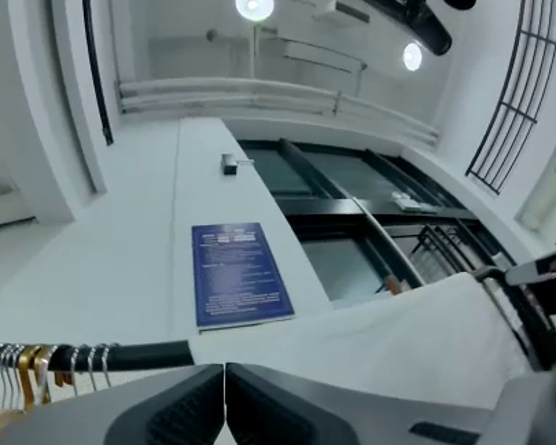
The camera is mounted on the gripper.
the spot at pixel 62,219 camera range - 27.2 inches
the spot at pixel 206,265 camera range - 26.6 inches
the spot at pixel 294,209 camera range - 62.1 inches
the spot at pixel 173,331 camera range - 18.3 inches
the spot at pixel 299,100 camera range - 127.0 inches
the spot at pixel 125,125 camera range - 86.2 inches
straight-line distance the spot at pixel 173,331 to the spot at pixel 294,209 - 49.1 inches
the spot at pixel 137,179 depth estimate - 43.6 inches
